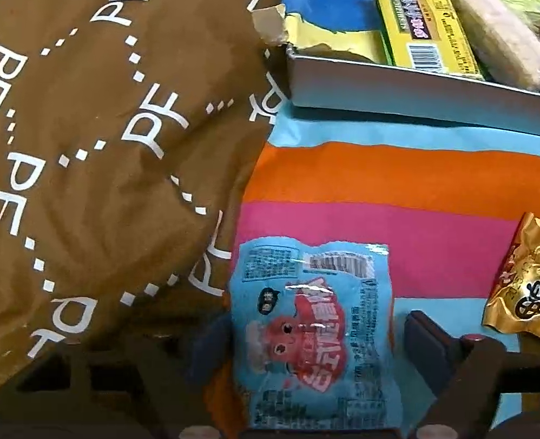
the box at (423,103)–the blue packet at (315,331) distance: 5.0in
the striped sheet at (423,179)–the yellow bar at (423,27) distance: 3.7in
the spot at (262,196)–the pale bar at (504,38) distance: 6.6in
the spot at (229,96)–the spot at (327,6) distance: 4.3in
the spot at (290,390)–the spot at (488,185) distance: 5.4in
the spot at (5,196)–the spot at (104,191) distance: 1.8in
